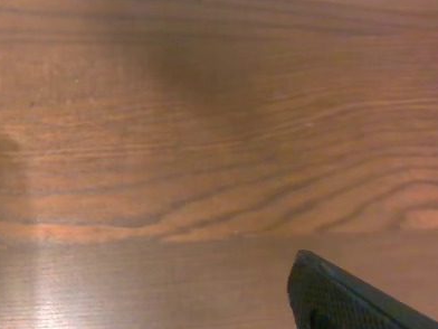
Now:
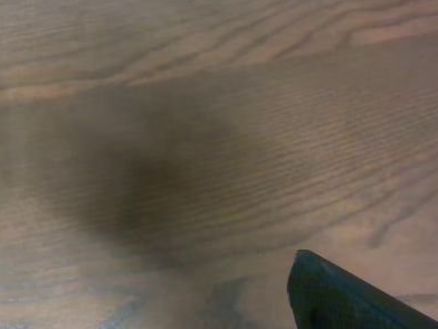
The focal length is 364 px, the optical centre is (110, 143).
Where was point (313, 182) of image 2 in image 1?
out of view
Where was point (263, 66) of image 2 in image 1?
[303, 240]
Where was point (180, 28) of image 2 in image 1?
[228, 175]
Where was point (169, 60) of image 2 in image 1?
[209, 216]
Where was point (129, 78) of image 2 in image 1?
[163, 232]
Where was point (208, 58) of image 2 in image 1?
[250, 220]
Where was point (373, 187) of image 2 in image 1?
out of view
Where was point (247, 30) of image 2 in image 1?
[298, 190]
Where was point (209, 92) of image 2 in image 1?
[242, 263]
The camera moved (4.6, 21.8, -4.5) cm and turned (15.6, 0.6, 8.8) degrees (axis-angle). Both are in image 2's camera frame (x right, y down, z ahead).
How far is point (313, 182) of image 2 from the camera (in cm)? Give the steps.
In image 1: out of view, so can't triangulate
Depth by eye ≈ 29.1 cm
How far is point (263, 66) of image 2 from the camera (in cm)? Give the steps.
In image 1: (303, 240)
Lens distortion: small
Corrected for the turn = (303, 240) rotated by (-15.6, -0.6, -8.8) degrees = (340, 320)
Disparity in y = 320 − 66 = 254 px
Pixels from centre = 320 − 143 = 177 px
Depth = (focal length × move down − pixels from centre × move ahead) ÷ disparity = (364 × 21.8 − 177 × (-4.5)) ÷ 254 = (7935.2 − (-796.5)) ÷ 254 = 8731.7 ÷ 254 = 34.4 cm
